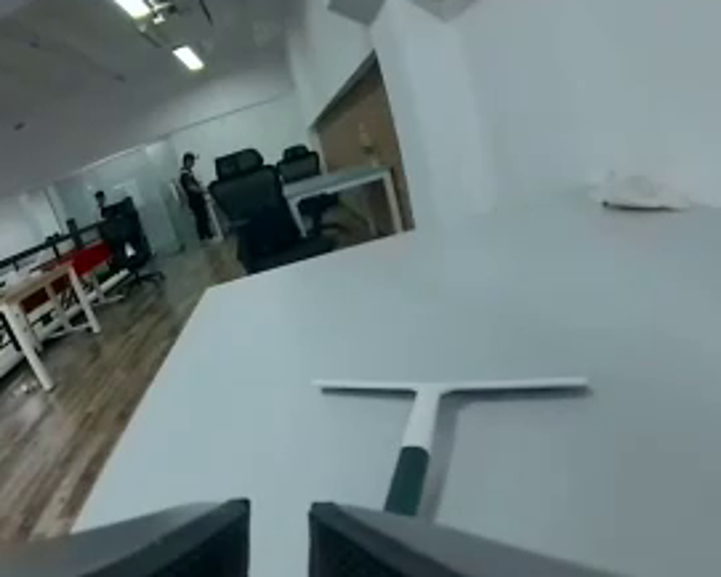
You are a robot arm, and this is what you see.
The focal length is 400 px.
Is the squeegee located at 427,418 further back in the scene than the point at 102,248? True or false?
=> false
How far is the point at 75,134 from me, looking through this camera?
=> approximately 4.63 m
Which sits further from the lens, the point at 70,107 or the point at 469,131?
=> the point at 70,107
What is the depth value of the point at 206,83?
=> approximately 4.99 m
